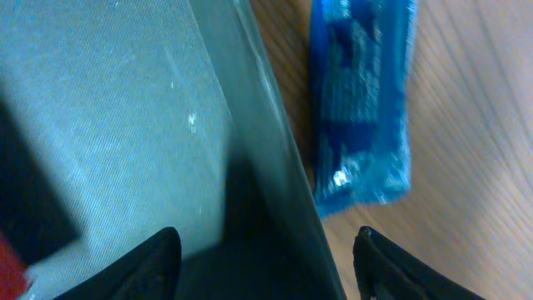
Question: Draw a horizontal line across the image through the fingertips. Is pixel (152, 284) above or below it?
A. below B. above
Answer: A

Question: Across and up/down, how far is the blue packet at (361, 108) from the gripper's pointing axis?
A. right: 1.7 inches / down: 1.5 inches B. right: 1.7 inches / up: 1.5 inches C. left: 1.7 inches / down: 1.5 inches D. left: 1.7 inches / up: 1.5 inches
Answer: B

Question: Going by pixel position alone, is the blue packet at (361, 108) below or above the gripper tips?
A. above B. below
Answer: A

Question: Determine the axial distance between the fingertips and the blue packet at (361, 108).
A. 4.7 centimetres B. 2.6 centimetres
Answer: A

